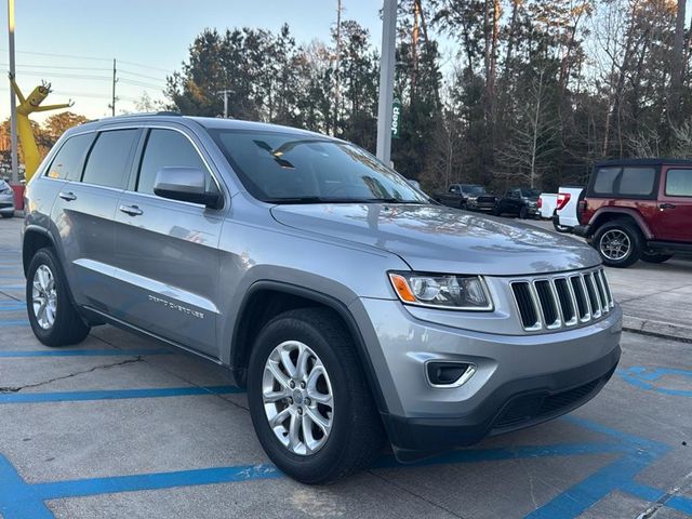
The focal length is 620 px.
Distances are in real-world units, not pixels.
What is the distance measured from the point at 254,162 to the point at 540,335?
6.49ft

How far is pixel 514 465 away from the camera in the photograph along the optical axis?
3.41m

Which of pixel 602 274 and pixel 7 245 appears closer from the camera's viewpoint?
pixel 602 274

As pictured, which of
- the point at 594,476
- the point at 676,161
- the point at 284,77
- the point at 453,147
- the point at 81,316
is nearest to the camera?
the point at 594,476

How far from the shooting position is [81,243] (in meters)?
4.61

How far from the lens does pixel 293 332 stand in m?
3.00

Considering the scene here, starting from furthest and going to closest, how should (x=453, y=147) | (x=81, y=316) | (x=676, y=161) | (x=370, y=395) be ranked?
1. (x=453, y=147)
2. (x=676, y=161)
3. (x=81, y=316)
4. (x=370, y=395)

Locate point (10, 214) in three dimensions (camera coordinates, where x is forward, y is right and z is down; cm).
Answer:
(1961, -1064, -142)

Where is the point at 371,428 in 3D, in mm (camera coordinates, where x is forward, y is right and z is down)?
(2805, 115, 767)

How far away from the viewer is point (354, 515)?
2.84 metres

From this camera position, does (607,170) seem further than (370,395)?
Yes

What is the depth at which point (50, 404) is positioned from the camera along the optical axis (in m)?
4.01

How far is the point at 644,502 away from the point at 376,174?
8.63ft

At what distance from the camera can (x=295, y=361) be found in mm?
3084

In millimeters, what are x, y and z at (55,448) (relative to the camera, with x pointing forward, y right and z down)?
(3385, -1589, 1032)

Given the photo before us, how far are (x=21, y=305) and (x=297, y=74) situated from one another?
50718 mm

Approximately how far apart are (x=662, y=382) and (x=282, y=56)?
181 feet

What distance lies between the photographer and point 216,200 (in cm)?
349

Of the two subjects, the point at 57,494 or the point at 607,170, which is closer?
the point at 57,494

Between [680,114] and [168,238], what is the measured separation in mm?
33545

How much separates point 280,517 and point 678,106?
34.5 m

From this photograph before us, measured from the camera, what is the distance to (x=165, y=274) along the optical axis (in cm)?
377

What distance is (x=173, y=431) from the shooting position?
12.0ft
